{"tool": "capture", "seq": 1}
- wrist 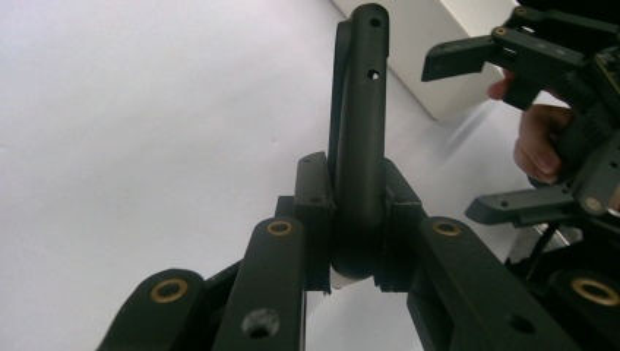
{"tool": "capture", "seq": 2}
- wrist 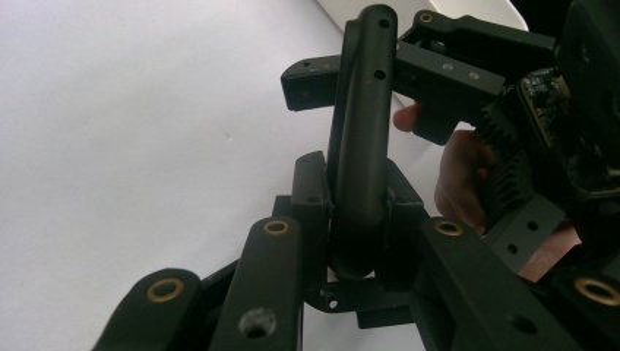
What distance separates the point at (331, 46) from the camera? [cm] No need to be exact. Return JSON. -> {"result_cm": 31}
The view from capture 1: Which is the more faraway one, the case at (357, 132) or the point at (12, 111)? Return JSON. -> {"result": "point at (12, 111)"}
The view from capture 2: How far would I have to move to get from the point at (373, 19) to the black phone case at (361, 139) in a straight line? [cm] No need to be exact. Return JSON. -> {"result_cm": 4}
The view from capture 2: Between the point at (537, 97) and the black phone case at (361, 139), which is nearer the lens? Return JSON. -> {"result": "black phone case at (361, 139)"}
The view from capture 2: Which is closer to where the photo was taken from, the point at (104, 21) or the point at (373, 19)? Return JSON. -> {"result": "point at (373, 19)"}
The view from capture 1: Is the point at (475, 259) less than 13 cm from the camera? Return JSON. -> {"result": true}
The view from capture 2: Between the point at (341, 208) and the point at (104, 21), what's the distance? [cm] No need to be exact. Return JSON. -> {"result_cm": 25}
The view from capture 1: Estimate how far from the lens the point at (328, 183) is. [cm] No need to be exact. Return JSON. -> {"result_cm": 10}
